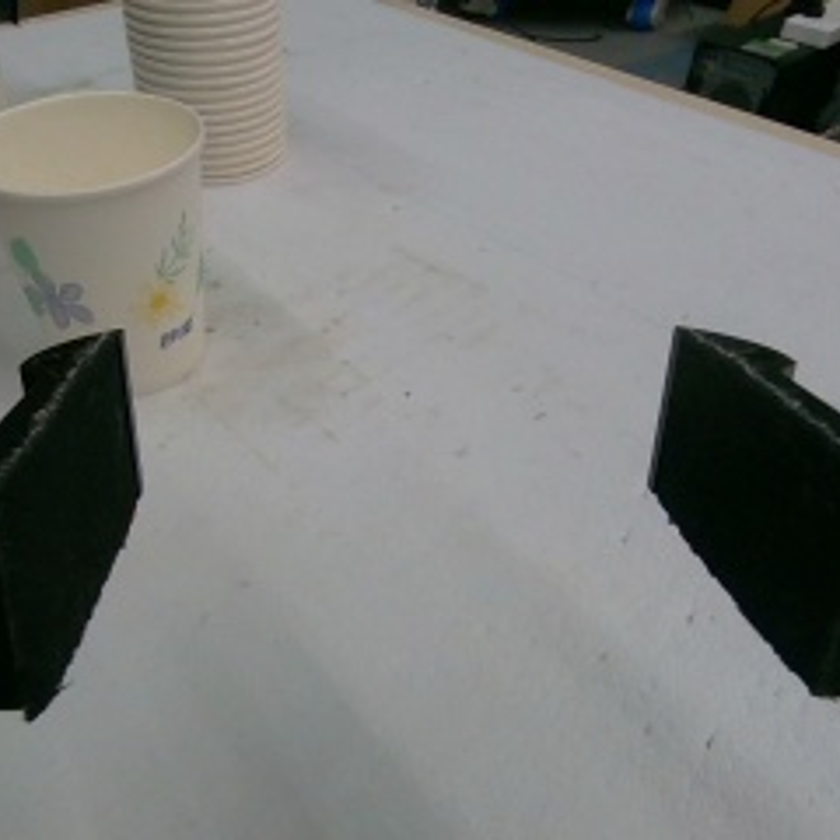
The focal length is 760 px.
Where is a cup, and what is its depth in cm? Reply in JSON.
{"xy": [82, 166], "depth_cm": 24.8}
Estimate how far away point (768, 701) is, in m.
0.178
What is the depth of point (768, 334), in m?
0.280
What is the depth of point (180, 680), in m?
0.183
